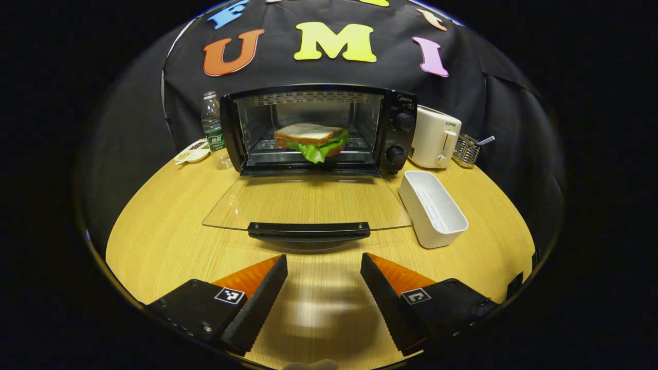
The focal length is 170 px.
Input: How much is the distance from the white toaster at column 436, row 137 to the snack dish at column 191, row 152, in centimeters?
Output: about 69 centimeters
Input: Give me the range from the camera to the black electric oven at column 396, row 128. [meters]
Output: about 0.24 meters
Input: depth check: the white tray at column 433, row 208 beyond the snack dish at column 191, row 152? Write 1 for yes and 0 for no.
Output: 0
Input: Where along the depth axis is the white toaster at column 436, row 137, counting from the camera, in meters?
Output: about 0.28 meters
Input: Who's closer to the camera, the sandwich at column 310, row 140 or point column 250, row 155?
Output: the sandwich at column 310, row 140
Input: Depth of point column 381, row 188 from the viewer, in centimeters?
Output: about 29 centimeters
